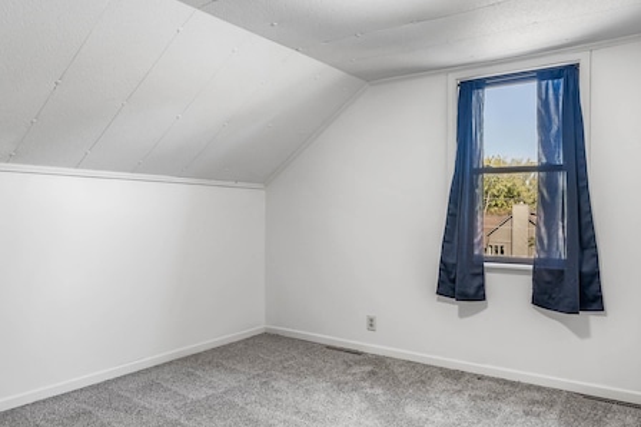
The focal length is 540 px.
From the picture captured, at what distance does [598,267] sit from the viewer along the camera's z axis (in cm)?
321

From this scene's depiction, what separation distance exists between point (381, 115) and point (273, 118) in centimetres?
81

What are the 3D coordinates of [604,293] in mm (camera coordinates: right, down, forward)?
(1684, 470, 3219)

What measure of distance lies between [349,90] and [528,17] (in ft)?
5.00

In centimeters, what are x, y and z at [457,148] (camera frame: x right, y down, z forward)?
(93, -44, 369)

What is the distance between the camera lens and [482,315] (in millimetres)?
3646

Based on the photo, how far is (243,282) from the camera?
15.1ft

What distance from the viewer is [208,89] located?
3242mm

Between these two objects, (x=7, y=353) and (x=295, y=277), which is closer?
(x=7, y=353)

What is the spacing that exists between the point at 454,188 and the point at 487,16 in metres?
1.21

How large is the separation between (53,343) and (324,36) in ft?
7.92

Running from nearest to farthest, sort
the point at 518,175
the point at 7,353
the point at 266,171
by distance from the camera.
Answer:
the point at 7,353 < the point at 518,175 < the point at 266,171

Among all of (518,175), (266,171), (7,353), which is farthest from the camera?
(266,171)

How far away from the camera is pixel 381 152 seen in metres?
4.09

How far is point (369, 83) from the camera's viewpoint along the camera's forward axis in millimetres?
4113

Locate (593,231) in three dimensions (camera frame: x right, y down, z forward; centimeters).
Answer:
(161, 11, 321)

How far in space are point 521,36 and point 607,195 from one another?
1.06 metres

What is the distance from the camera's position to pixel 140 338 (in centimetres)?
376

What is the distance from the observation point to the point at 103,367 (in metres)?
3.53

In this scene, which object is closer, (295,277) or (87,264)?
(87,264)

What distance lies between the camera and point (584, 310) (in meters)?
3.23

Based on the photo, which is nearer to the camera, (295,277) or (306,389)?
(306,389)

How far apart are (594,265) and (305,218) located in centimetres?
220
